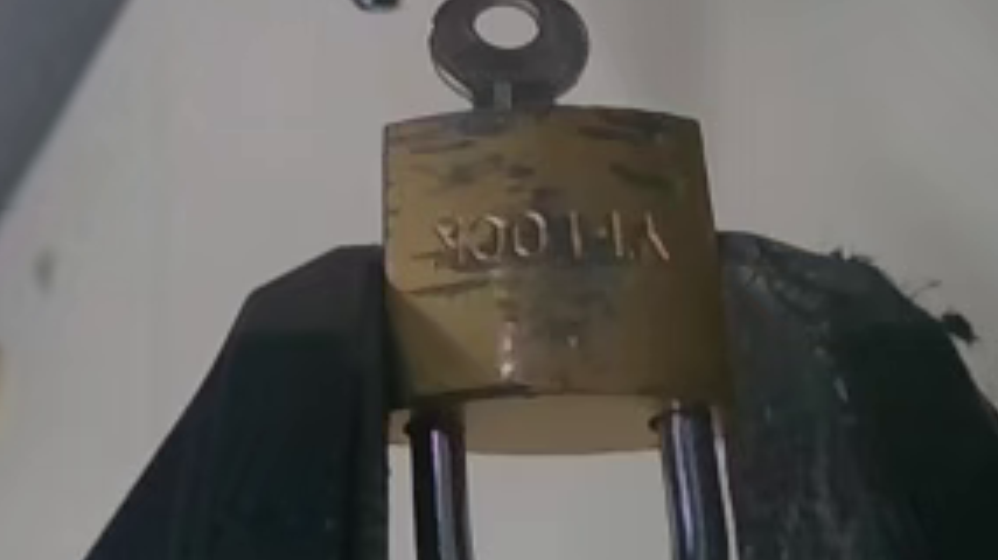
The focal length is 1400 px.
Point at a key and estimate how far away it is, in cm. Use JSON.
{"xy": [509, 50], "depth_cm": 11.6}
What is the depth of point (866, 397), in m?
0.073
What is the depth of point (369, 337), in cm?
8.8
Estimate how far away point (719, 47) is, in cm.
25.0
